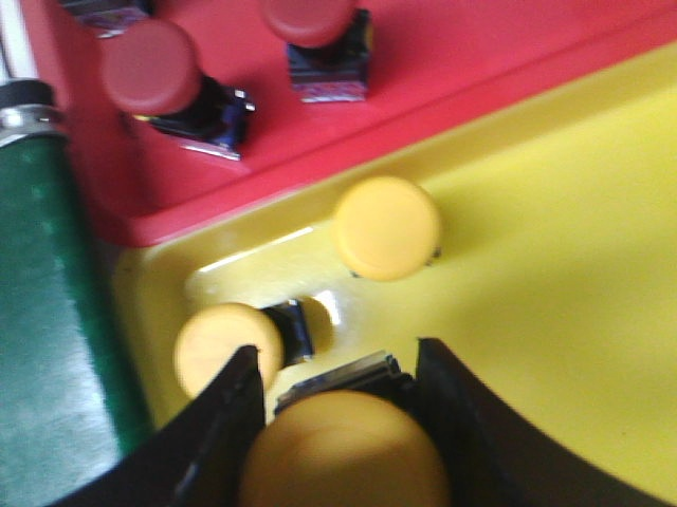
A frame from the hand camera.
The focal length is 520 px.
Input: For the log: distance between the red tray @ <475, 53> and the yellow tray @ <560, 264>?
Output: About 11.2 centimeters, straight-line.
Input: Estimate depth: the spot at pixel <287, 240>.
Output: 26.3 centimeters or so.
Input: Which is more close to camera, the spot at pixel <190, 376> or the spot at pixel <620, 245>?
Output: The spot at pixel <190, 376>.
